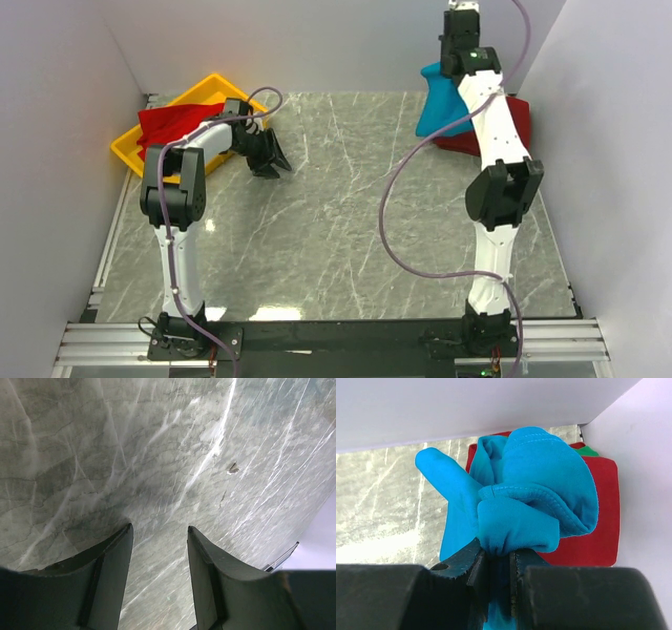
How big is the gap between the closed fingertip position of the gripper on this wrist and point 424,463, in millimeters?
82

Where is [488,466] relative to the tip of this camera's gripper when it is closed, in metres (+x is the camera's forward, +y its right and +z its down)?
(0.004, -0.009, -0.045)

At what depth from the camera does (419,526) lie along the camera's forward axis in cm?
37.1

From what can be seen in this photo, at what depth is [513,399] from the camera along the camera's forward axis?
1.051ft

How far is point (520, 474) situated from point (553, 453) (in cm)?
2.6

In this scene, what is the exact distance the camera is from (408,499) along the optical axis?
372mm

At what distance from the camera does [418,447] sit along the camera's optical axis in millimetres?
385

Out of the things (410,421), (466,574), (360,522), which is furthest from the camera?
(360,522)

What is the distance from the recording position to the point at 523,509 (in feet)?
0.354

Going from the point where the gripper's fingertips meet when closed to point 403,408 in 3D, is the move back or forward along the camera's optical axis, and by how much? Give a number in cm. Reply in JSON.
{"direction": "forward", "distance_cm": 13.5}

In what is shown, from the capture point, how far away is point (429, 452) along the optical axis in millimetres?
165

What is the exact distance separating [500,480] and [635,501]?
0.338 meters

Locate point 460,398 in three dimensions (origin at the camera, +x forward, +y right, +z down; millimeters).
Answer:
(291, -68, -148)

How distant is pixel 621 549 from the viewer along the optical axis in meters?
0.438

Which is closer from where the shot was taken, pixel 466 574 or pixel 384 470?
pixel 466 574

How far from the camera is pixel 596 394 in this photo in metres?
0.352

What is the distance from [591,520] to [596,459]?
0.282 metres

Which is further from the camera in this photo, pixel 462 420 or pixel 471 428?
pixel 471 428

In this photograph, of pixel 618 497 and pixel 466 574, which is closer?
pixel 466 574

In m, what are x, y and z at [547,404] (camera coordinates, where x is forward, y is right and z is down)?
(0.356, 0.068, -0.171)

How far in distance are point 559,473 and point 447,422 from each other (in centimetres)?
28.2

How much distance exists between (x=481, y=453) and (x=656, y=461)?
31.4 cm

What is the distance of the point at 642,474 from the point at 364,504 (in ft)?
1.601

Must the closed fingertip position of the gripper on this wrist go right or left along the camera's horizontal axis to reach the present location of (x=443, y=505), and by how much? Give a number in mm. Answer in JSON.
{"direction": "left", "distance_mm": 114}

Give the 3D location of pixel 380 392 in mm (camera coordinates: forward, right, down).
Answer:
(246, -154, -133)

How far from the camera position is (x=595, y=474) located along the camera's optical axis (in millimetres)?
374

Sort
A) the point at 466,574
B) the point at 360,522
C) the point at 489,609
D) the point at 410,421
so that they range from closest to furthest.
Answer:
the point at 466,574 → the point at 489,609 → the point at 410,421 → the point at 360,522
